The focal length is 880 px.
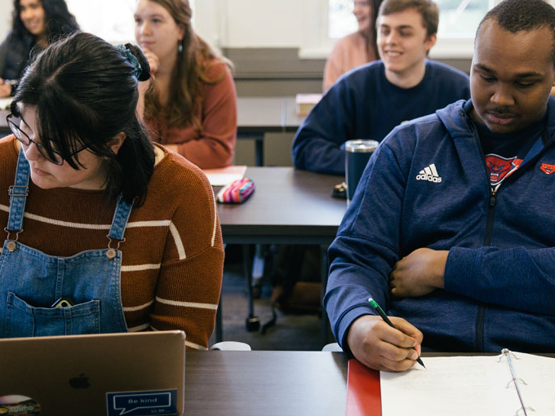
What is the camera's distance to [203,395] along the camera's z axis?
131 centimetres

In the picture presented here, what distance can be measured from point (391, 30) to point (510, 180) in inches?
53.0

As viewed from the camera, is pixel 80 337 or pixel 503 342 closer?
pixel 80 337

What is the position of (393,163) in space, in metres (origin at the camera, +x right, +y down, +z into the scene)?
(0.23, -0.09, 1.72)

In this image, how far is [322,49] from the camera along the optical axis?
16.5 ft

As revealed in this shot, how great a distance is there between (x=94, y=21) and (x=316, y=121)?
102 inches

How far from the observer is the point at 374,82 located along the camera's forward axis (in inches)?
116

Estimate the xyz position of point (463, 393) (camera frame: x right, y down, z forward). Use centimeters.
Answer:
(27, 27, 129)

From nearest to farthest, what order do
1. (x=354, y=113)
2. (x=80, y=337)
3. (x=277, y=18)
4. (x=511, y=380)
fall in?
1. (x=80, y=337)
2. (x=511, y=380)
3. (x=354, y=113)
4. (x=277, y=18)

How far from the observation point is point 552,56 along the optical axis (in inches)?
64.5

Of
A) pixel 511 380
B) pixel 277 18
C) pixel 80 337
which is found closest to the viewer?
pixel 80 337

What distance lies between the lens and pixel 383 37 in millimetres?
2927

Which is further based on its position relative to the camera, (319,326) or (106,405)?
(319,326)

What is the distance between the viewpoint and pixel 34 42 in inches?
167

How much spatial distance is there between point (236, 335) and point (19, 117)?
2.07 meters

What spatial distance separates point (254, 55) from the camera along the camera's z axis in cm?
500

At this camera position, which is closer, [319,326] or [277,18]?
[319,326]

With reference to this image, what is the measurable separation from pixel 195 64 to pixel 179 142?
0.28 meters

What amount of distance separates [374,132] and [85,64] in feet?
5.68

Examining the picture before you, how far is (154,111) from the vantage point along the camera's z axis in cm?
309

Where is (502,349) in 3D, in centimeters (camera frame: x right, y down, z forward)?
(38, 24, 150)

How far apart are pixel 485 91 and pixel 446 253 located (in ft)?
1.04

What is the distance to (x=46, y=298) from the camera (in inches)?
58.4
